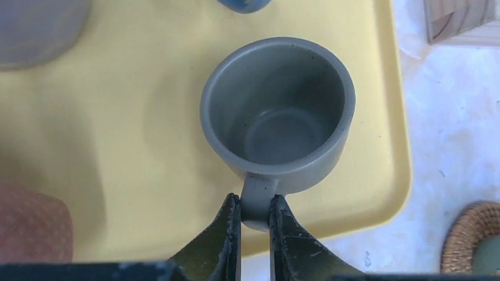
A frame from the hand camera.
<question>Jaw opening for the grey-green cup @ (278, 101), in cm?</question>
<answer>6.0cm or so.</answer>
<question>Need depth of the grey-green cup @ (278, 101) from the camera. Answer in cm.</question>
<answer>I'd say 17.8cm.</answer>
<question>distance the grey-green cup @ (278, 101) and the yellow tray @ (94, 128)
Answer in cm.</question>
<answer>About 9.6cm.</answer>
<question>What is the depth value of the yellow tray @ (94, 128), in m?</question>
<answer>The yellow tray @ (94, 128) sits about 0.176m away.</answer>
